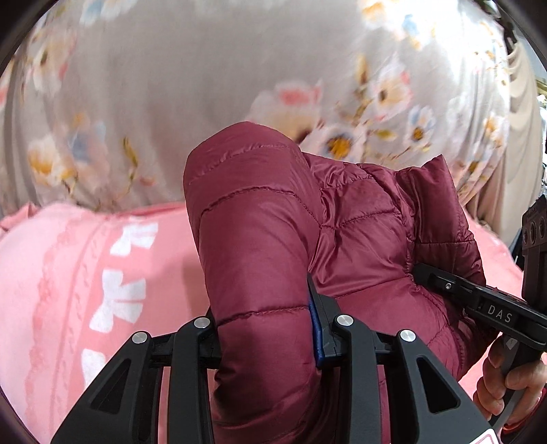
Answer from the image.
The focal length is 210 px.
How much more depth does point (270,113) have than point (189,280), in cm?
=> 5.7 cm
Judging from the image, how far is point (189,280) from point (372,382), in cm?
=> 30.8 cm
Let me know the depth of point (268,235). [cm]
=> 9.6 cm
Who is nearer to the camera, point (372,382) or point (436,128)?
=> Point (372,382)
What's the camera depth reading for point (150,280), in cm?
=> 29.0 cm
